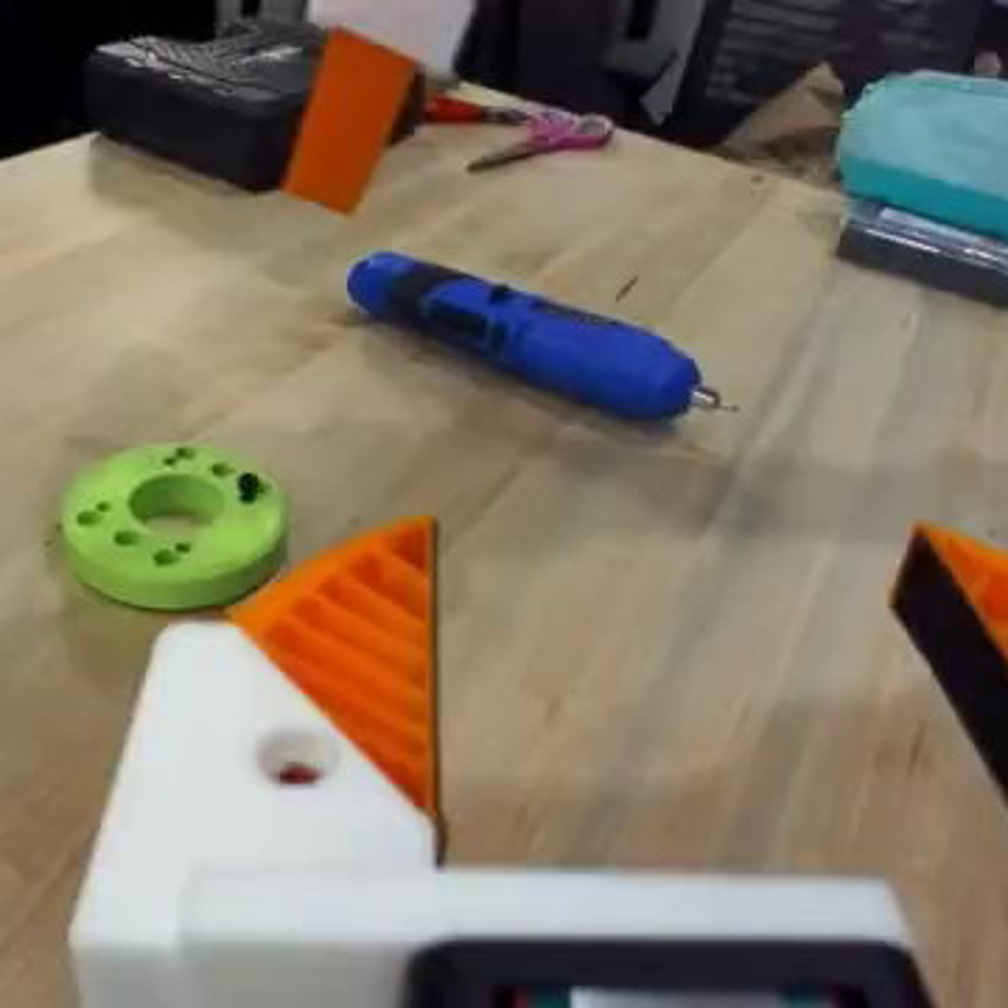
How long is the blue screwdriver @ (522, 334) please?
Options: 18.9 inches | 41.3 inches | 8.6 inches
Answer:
8.6 inches
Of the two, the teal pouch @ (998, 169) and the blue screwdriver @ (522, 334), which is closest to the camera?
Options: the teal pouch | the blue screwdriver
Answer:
the blue screwdriver
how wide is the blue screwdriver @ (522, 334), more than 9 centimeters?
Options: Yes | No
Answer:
No
